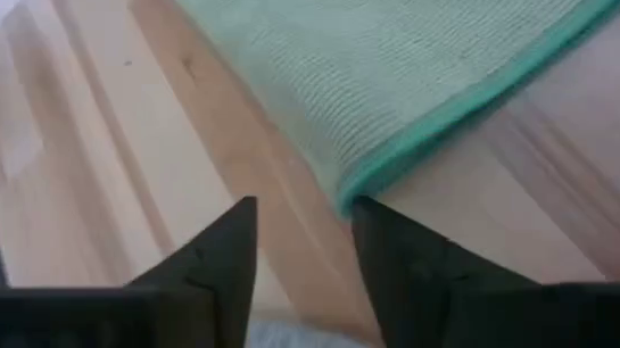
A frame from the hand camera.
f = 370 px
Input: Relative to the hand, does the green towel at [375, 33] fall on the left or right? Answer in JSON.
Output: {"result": "right"}
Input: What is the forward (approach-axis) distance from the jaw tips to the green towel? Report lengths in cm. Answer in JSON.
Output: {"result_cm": 4.8}
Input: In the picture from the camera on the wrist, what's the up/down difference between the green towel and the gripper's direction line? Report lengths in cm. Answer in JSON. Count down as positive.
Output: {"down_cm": -4.6}
